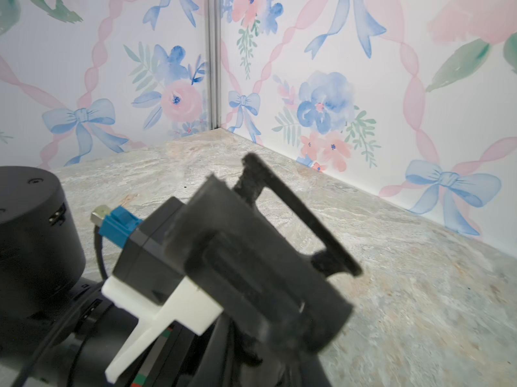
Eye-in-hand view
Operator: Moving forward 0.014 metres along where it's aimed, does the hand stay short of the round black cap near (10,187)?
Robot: Yes
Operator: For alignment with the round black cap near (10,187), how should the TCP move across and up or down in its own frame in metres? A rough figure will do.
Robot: Left: 0.13 metres, then up: 0.04 metres
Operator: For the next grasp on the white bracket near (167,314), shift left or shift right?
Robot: Left
